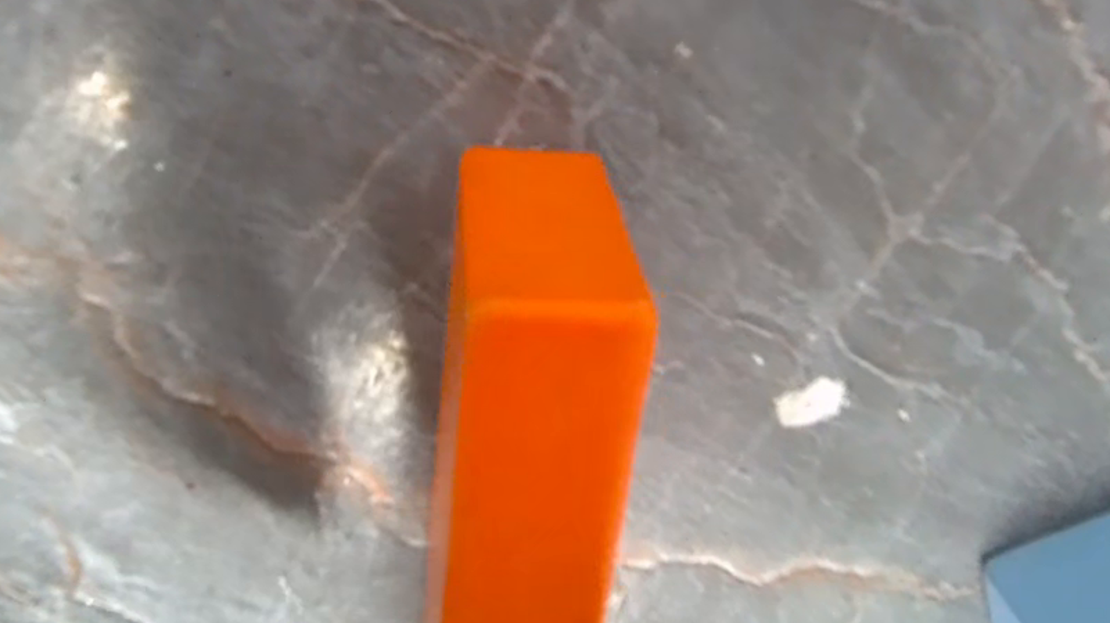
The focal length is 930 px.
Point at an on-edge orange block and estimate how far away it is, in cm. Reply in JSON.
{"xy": [545, 374], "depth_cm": 6.8}
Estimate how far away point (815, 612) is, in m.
0.12
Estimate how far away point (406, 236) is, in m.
0.10
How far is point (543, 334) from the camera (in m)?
0.07
